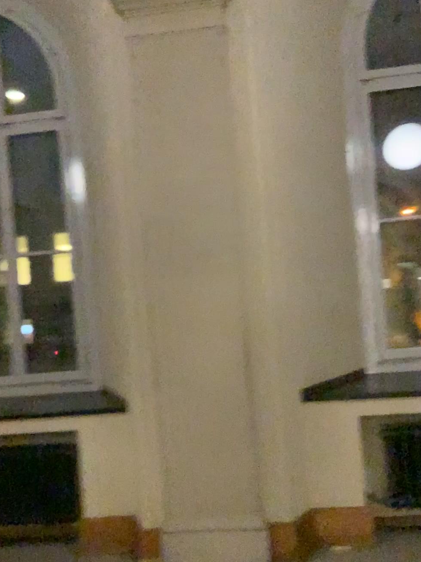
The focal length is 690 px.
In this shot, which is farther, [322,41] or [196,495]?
[322,41]

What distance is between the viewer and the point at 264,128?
415cm

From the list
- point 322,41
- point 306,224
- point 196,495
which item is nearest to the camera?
point 196,495

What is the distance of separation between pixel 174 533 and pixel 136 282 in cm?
145

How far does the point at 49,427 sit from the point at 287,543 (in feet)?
5.52

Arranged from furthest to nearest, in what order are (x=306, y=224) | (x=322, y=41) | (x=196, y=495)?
(x=322, y=41) → (x=306, y=224) → (x=196, y=495)

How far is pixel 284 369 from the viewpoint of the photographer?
13.3ft

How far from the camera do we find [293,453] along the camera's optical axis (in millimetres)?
4043

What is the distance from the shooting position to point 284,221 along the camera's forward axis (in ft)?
13.9

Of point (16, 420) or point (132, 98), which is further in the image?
point (16, 420)

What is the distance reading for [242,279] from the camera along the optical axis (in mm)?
3905

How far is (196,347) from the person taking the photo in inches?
153

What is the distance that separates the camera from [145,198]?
13.1ft

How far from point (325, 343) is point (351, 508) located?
3.51 ft

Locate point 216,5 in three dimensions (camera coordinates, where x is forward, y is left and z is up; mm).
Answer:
(3991, -34, 1573)

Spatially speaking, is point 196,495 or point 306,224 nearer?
point 196,495

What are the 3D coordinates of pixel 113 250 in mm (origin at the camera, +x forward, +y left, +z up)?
(4110, 577, 181)

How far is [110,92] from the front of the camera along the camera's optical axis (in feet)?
13.4

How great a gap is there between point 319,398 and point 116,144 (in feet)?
6.44

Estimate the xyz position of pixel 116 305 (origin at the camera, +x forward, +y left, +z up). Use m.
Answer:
(4.13, 0.56, -0.15)

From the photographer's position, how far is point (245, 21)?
4.09 meters

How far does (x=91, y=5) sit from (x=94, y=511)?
317 centimetres

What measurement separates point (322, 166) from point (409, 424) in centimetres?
187
